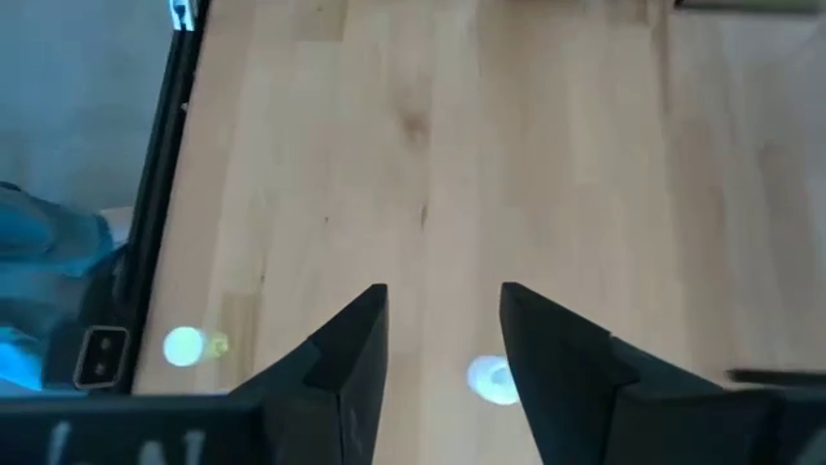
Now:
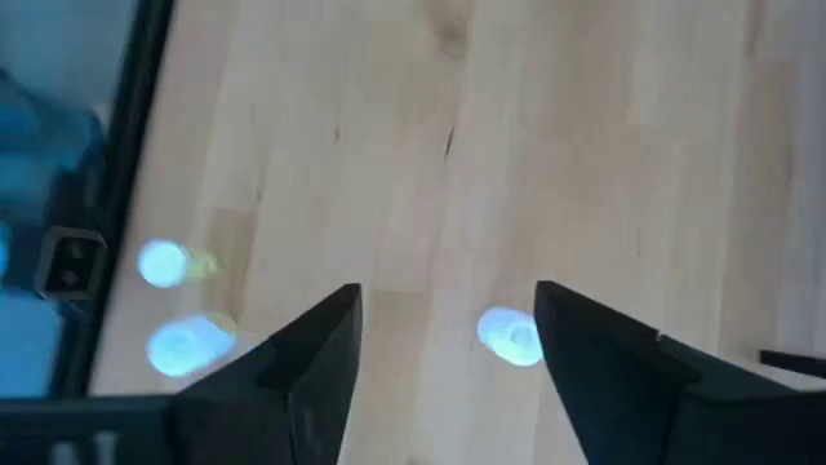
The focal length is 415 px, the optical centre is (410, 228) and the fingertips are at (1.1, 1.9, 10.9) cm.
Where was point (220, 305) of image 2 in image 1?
[233, 380]
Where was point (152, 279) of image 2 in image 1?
[175, 360]
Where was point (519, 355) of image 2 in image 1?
[502, 395]
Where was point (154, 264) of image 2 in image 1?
[176, 347]
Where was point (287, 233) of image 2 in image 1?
[289, 308]
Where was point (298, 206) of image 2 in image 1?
[297, 283]
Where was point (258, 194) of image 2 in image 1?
[262, 276]
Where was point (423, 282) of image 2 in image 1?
[415, 338]
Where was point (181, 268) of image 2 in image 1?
[199, 348]
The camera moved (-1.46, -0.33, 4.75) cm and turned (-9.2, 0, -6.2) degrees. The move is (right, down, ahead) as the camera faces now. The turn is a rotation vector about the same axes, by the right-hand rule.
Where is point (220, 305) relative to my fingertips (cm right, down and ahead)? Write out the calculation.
Match in image 1: (233, 380)
Lens distortion: small, but the point shifts too little to triangulate reliably
Estimated depth ≈ 31.1 cm
Right of the camera ≈ -14.4 cm
Down from the camera ≈ 5.8 cm
From the fingertips = (right, down, depth) - fingertips = (-14.4, 5.8, 31.1) - (1.1, 1.9, 10.9) = (-15.5, 3.9, 20.2) cm
Between the fingers? no
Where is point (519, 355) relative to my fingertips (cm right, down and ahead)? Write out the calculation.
Match in image 1: (502, 395)
Lens distortion: small
With the camera's turn undone = (502, 395) rotated by (9.2, 0, 6.2) degrees = (483, 330)
Disparity in x = 483 - 519 = -36 px
Pixels from centre = 483 - 410 = 73 px
Depth = (focal length * move right - pixels from centre * move ahead) / disparity = (415 * (-1.46) - 73 * 4.75) / (-36) = (-605.9 - 346.75) / (-36) = -952.65 / (-36) = 26.5 cm
Right of the camera = (x - centre x) * depth / focal length = (519 - 410) * 26.5 / 415 = 7.0 cm
Down from the camera = (y - centre y) * depth / focal length = (355 - 228) * 26.5 / 415 = 8.1 cm
From the fingertips = (right, down, depth) - fingertips = (7.0, 8.1, 26.5) - (1.1, 1.9, 10.9) = (5.9, 6.2, 15.6) cm
Between the fingers? no
